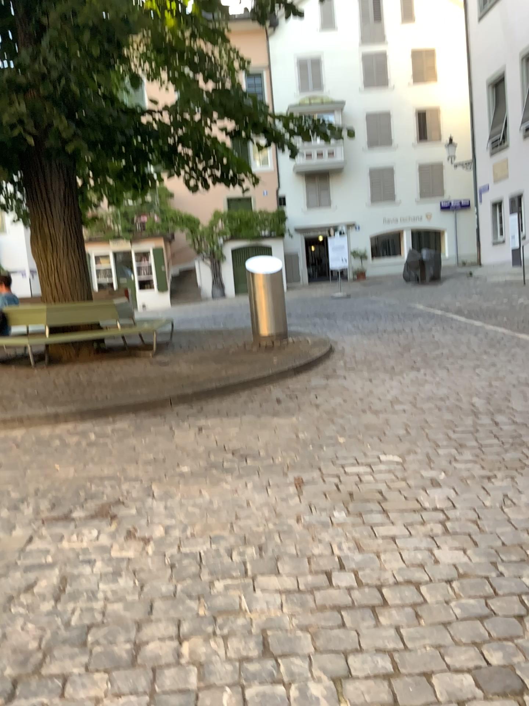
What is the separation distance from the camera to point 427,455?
3539mm

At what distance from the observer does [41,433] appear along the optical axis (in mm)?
4195

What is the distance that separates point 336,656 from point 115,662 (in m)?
0.70

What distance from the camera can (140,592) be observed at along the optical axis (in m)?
2.24

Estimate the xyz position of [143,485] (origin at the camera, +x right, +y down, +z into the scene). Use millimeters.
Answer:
(-660, 770, 3227)

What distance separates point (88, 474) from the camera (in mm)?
3410

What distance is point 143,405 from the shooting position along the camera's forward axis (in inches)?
186

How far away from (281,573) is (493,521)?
106cm

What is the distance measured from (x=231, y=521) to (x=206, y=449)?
3.32 ft

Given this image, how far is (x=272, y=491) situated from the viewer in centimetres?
310

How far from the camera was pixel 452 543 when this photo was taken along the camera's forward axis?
2.52m

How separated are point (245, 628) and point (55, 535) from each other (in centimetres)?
114

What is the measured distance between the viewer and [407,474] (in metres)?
3.26

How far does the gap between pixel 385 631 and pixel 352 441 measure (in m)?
1.87

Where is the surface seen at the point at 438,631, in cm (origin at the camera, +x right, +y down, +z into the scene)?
(59, 96, 198)

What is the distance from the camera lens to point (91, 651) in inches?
75.9

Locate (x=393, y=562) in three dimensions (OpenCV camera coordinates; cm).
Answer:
(53, 88, 239)
